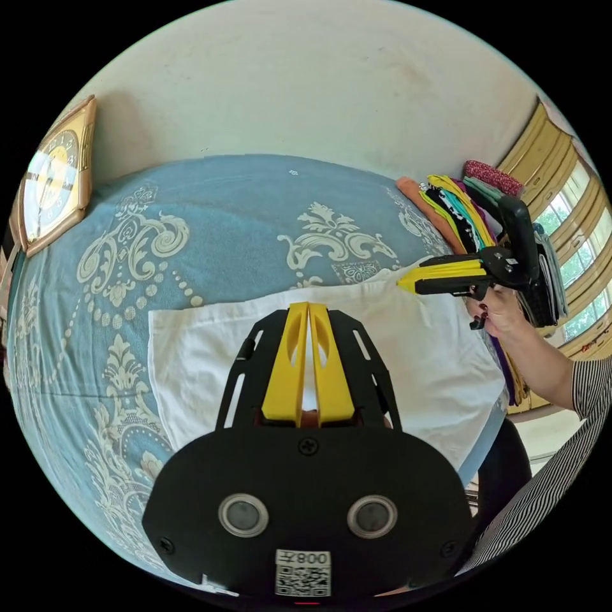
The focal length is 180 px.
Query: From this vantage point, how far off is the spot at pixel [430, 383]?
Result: I'd say 30.8cm.
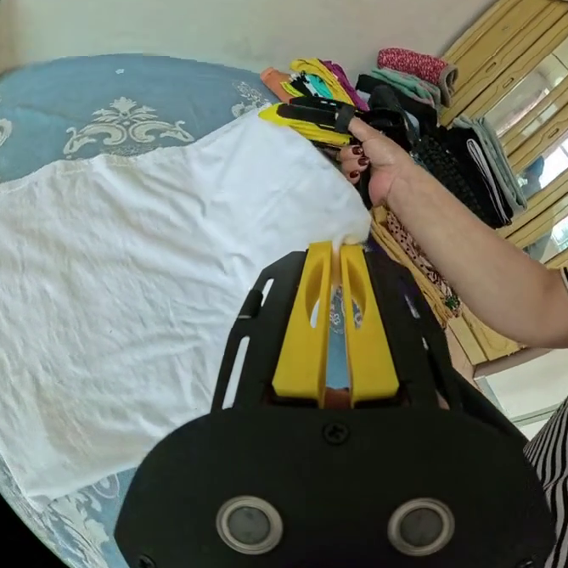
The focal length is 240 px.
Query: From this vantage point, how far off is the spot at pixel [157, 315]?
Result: I'd say 33.2cm.
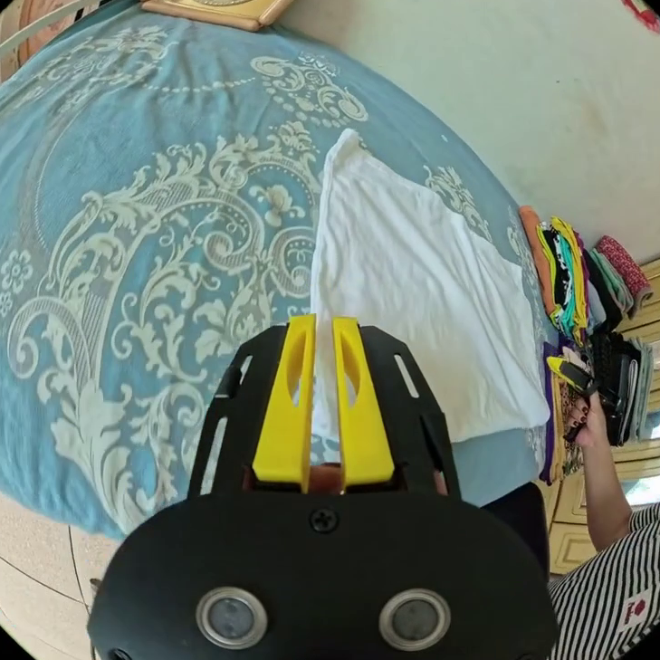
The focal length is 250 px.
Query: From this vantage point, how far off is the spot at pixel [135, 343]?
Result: I'd say 20.7cm.
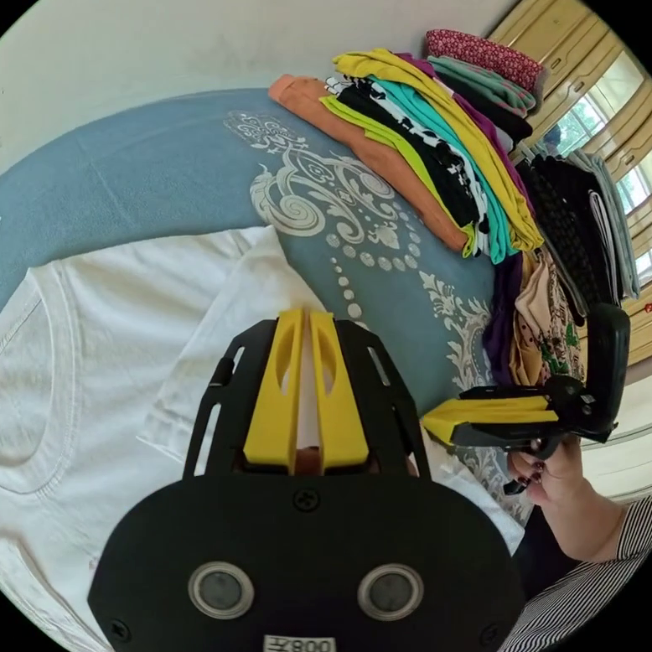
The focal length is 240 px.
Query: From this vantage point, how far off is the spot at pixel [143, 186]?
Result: I'd say 22.2cm.
